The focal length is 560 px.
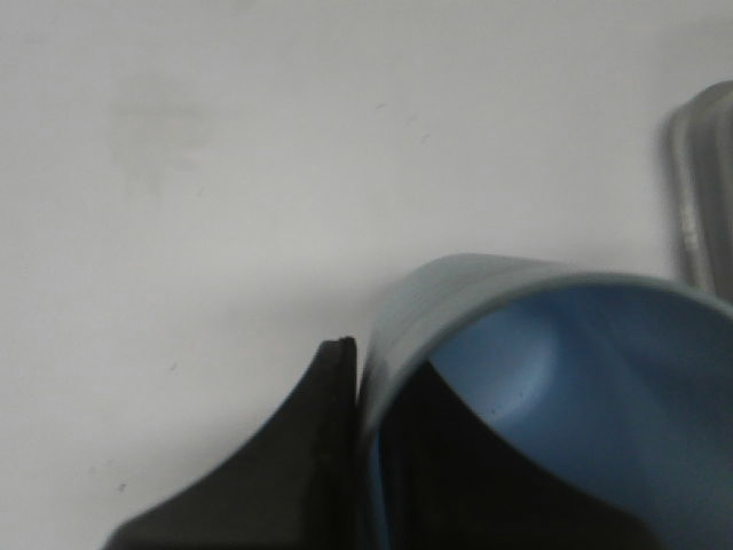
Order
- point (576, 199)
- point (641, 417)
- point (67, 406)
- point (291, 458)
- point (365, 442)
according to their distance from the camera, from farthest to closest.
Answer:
point (576, 199) > point (67, 406) > point (641, 417) > point (365, 442) > point (291, 458)

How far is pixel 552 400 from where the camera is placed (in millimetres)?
189

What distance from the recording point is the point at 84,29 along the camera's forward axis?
21.7cm

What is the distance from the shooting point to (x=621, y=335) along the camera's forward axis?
182 mm

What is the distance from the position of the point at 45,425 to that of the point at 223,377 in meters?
0.06

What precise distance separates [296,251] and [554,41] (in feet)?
0.44

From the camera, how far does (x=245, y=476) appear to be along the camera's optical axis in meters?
0.07

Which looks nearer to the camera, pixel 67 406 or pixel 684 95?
pixel 67 406

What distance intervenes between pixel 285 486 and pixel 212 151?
170 mm

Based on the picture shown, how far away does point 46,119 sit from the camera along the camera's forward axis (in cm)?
21.2

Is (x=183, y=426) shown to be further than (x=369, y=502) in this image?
Yes

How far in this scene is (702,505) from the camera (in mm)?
142

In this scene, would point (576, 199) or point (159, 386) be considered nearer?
point (159, 386)

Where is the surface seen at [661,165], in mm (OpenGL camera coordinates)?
(117, 34, -226)

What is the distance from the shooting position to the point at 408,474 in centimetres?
7.3

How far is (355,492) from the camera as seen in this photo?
0.09 meters

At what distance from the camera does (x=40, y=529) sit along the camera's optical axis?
0.19 meters

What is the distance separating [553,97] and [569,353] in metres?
0.10

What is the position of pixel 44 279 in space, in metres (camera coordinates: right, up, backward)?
(-0.117, -0.011, -0.204)

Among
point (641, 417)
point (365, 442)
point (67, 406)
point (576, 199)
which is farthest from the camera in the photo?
point (576, 199)

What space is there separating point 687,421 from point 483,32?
0.520ft

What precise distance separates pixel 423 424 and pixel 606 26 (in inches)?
8.20

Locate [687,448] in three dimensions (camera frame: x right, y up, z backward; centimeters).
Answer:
(8.6, -5.3, -15.2)
